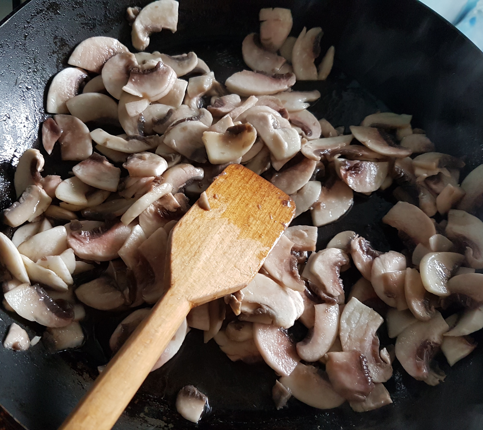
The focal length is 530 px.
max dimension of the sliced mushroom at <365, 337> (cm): 5.7
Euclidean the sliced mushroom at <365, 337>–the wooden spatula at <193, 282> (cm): 12.1
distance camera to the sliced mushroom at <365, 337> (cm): 34.3
